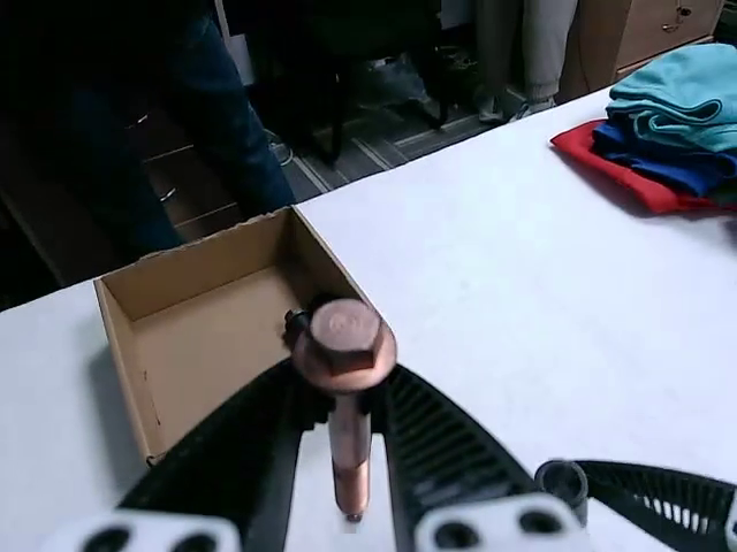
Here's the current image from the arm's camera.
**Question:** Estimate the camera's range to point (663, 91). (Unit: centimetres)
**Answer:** 47.7 centimetres

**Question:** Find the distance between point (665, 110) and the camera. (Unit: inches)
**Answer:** 17.8 inches

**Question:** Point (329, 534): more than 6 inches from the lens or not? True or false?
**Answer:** True

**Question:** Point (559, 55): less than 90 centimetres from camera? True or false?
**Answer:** False

